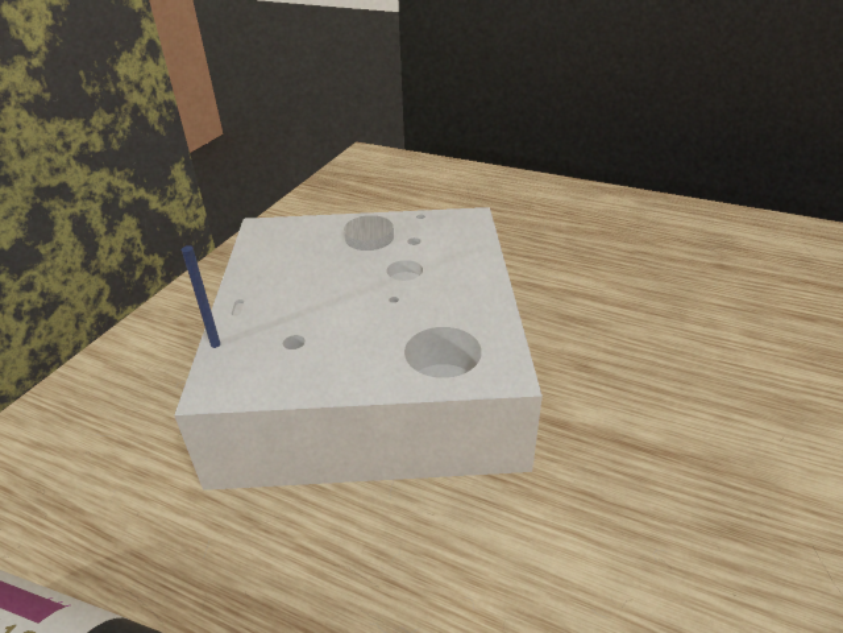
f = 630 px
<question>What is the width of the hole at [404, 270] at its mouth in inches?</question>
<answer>1.0</answer>
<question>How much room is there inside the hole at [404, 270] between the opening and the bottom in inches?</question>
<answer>0.4</answer>
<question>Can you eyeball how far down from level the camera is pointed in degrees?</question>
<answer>38</answer>
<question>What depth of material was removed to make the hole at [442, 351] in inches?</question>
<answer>1.2</answer>
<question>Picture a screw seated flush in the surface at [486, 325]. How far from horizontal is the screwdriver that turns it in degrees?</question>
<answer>90</answer>
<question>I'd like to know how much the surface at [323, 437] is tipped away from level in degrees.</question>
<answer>90</answer>
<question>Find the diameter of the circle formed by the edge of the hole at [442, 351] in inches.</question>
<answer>1.8</answer>
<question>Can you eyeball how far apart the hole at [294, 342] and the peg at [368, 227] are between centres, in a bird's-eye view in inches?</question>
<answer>5.0</answer>
